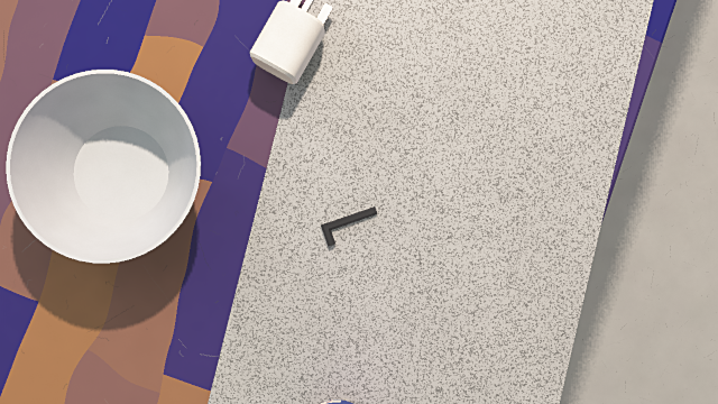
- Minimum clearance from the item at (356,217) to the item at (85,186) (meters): 0.097 metres
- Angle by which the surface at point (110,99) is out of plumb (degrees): 28°
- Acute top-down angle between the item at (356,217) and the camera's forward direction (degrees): 70°
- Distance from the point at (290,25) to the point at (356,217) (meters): 0.142 metres
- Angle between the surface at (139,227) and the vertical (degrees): 30°
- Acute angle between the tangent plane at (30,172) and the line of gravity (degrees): 25°
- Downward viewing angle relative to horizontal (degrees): 87°
